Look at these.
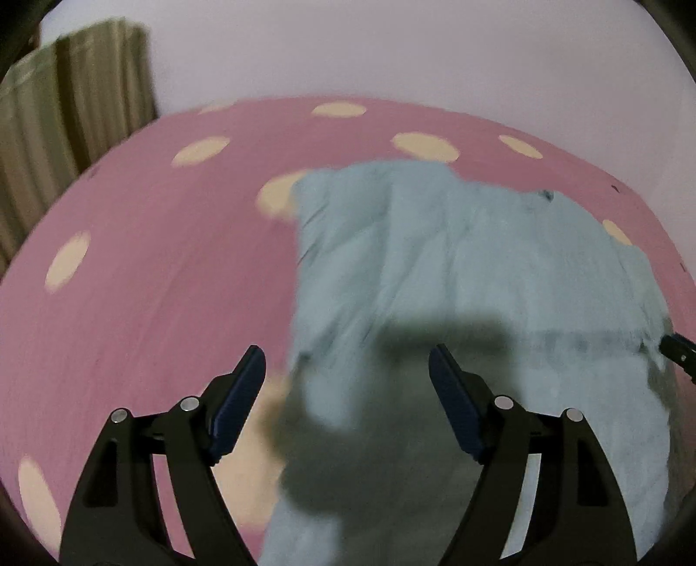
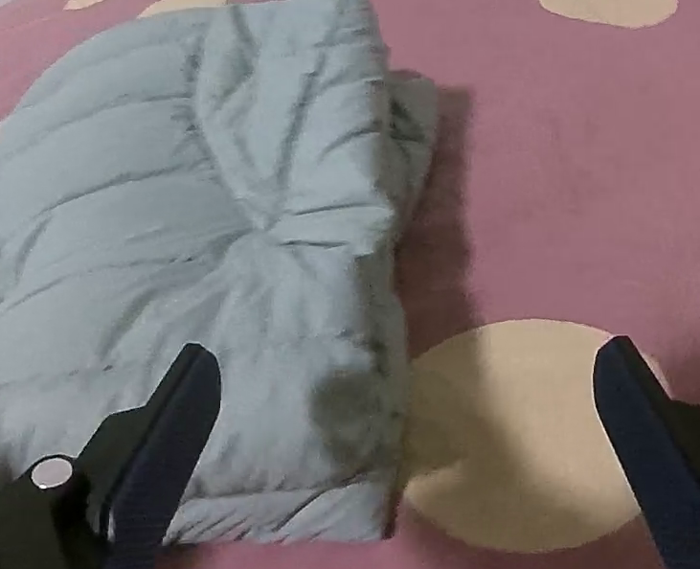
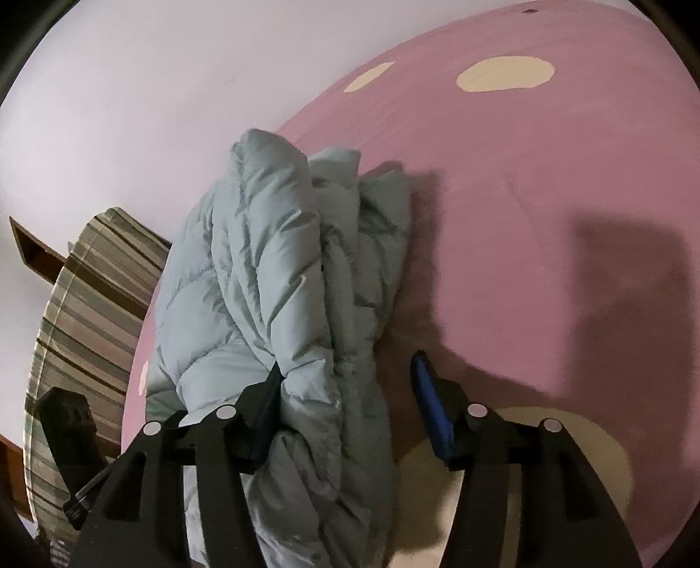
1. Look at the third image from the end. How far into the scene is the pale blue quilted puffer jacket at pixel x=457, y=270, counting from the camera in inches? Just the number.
7.2
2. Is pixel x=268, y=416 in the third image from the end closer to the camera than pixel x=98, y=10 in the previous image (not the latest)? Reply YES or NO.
YES.
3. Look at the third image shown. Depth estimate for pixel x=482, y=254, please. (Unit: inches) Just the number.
4.6
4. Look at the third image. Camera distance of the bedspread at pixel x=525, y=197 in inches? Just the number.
4.4
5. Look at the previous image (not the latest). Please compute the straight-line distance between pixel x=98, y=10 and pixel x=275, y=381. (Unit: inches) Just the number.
24.1
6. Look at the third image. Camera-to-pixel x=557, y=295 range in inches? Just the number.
3.4
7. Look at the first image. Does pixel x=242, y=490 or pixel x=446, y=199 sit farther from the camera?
pixel x=446, y=199
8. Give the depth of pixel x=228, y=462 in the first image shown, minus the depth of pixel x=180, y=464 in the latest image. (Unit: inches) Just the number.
2.2
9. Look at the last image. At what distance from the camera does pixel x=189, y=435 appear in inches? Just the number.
2.7
